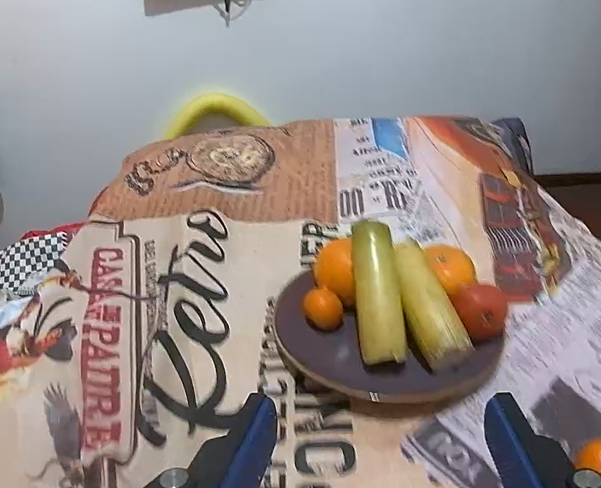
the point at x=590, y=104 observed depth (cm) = 148.5
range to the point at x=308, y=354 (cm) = 29.0
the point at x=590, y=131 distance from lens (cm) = 157.9
